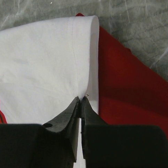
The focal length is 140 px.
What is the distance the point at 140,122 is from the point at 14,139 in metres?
0.147

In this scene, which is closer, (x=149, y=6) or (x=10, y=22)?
(x=149, y=6)

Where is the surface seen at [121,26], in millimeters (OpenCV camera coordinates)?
(40, -62, 146)

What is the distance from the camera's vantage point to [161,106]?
13.9 centimetres

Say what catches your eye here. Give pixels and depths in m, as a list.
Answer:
- white t-shirt (34, 62): 0.170 m

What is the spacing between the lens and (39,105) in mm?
206

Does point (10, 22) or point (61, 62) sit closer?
point (61, 62)

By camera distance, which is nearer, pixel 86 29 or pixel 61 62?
pixel 86 29

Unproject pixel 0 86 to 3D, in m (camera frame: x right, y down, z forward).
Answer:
(-0.143, 0.005, 0.234)

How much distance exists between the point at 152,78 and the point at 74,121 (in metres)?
0.097

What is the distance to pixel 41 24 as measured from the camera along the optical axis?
14.2 centimetres

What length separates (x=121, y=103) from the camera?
15.3 centimetres

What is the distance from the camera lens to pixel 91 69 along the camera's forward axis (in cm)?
13.7

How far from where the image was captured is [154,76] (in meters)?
0.137

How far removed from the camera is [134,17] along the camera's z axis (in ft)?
0.455

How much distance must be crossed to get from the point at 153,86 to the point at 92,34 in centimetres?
8.1

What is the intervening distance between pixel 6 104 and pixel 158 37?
248mm

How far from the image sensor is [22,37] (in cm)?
15.7
